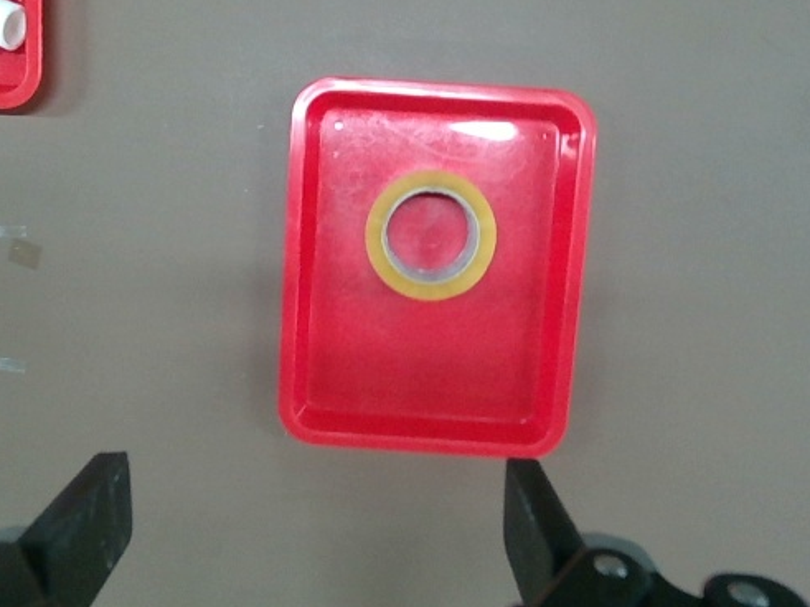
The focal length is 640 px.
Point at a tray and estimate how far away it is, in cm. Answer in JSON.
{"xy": [429, 365], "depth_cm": 60.5}
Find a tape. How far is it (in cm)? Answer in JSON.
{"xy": [444, 282], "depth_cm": 54.0}
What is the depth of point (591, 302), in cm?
59.2
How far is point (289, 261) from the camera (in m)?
0.57
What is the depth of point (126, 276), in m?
0.60
